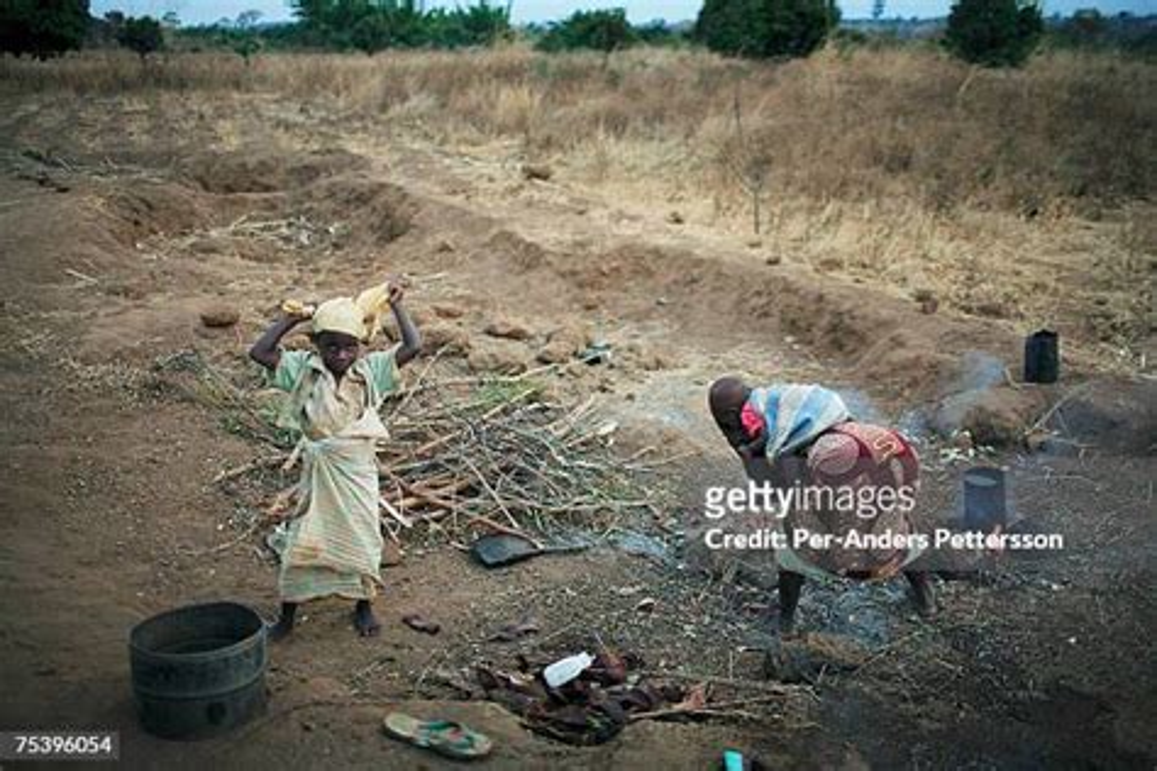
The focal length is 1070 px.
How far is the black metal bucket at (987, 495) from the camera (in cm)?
485.5
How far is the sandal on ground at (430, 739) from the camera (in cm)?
317.2
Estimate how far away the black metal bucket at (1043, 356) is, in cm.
616.8
